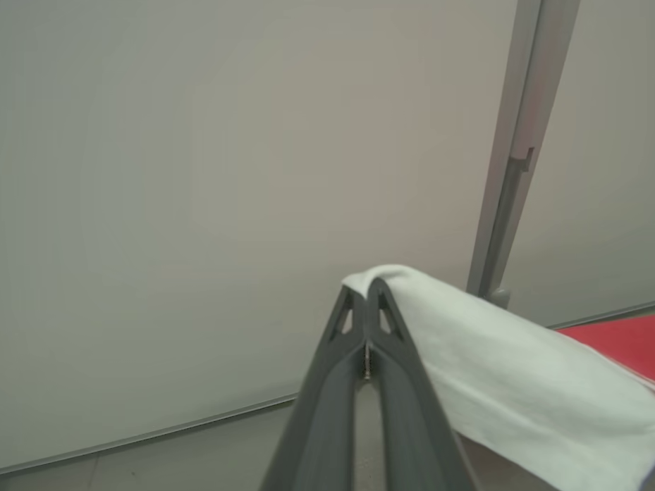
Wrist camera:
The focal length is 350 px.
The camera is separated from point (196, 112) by 0.33 meters.
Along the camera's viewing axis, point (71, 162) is 0.33 meters out.
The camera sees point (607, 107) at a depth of 0.36 meters.
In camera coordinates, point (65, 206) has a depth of 0.35 meters.
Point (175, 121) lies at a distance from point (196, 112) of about 0.02 meters.
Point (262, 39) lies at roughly 0.31 meters from the camera.
